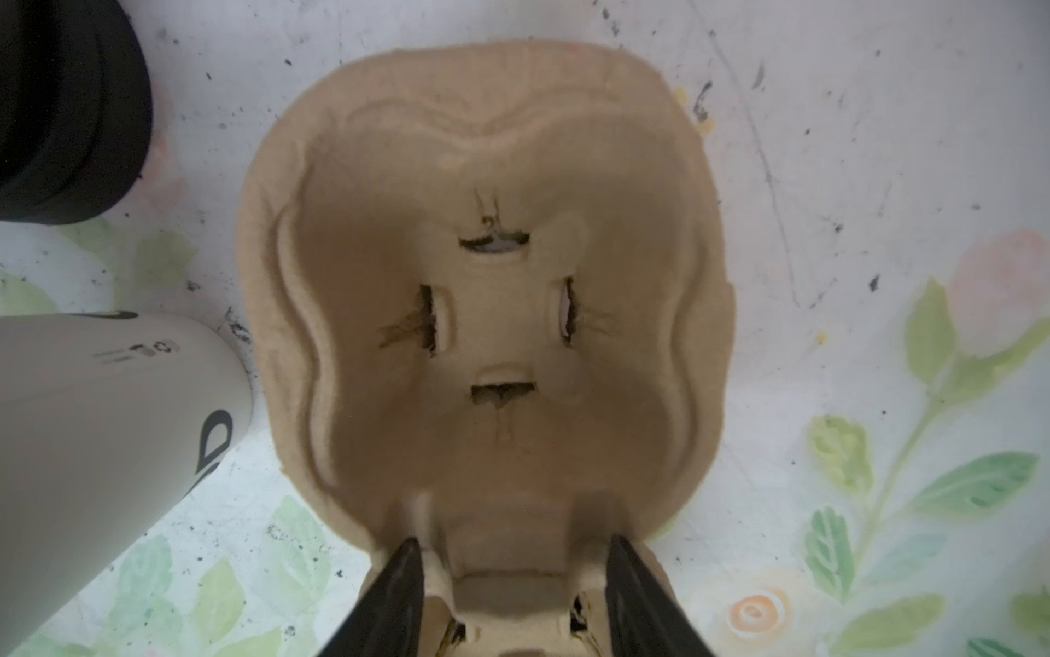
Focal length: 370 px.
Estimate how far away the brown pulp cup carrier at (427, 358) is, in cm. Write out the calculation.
True span: about 10.4 cm
Endpoints: (258, 373), (733, 333)
Span in pixels = sqrt((733 - 258)^2 + (373 - 333)^2) = 477 px
Depth = focal length * true span / span in pixels = 370 * 10.4 / 477 = 8.1 cm
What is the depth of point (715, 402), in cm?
8.0
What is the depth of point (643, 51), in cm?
12.6
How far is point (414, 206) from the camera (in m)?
0.093
